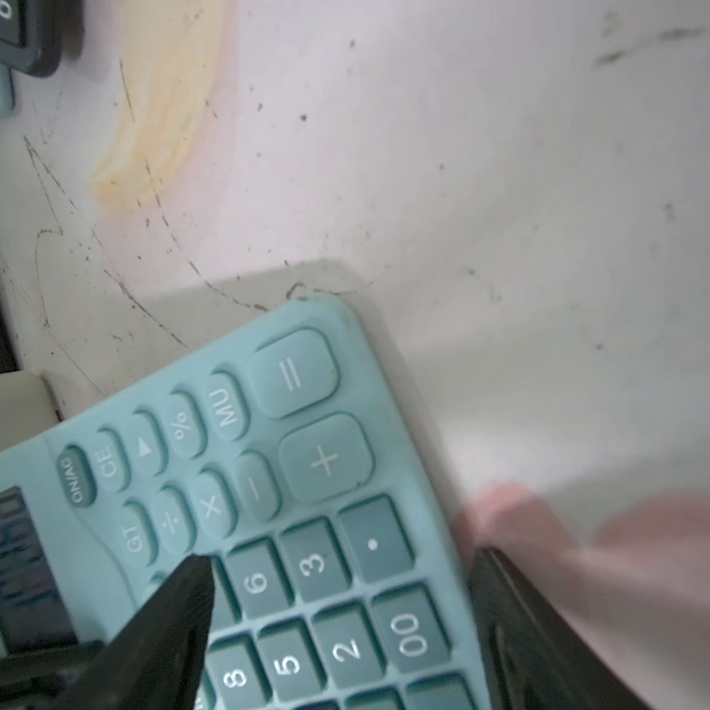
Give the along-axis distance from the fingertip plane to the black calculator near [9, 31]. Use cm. 10.3
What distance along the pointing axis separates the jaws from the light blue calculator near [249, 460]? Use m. 0.017
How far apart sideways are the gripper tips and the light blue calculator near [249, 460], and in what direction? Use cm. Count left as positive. +2.3
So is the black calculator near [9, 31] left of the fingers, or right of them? left
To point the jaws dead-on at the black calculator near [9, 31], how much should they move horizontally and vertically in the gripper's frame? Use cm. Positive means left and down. +11.4, -11.7
